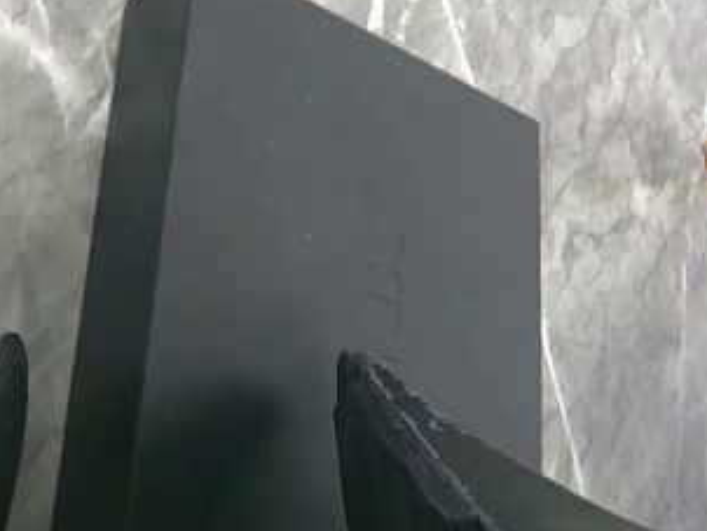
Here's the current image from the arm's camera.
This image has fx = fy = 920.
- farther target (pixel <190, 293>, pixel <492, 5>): Pixel <492, 5>
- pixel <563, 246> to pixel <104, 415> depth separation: 4.9 inches
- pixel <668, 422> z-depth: 11.3 inches
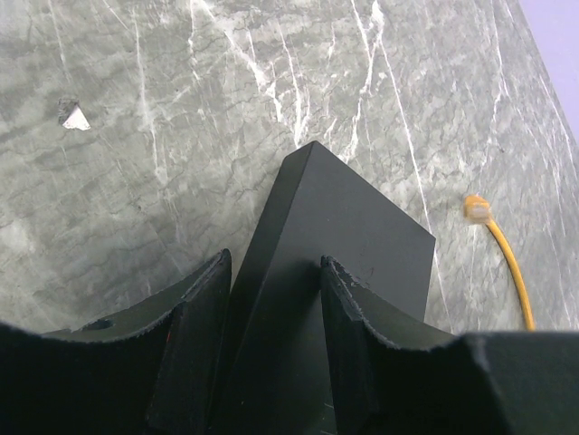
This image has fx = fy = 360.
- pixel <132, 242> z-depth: 5.3 inches
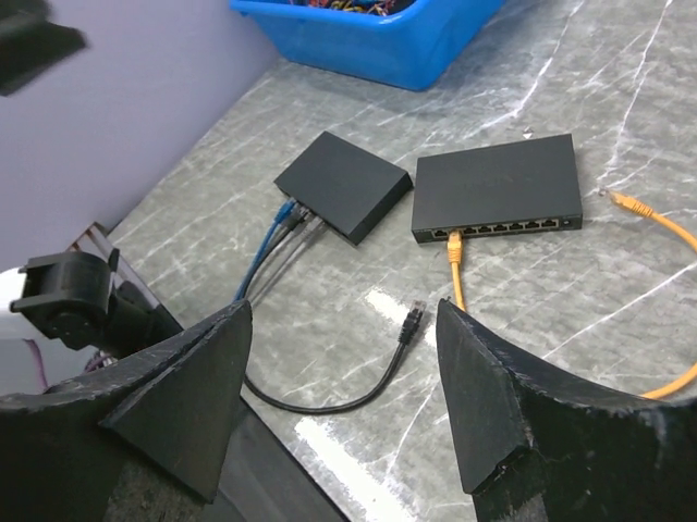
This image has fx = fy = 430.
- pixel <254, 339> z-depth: 18.7 inches
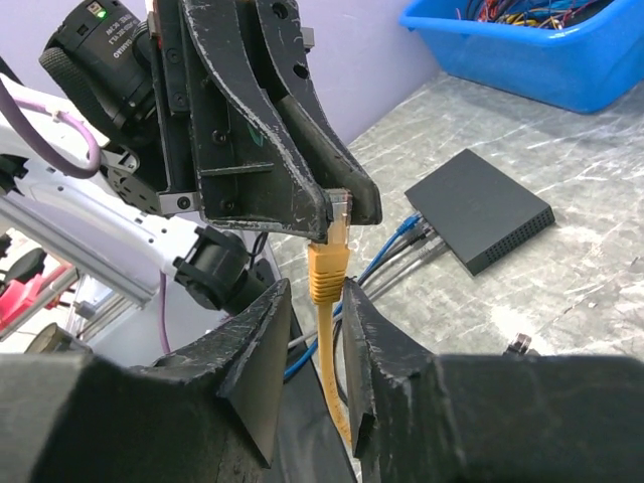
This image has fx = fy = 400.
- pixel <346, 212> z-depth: 5.1 inches
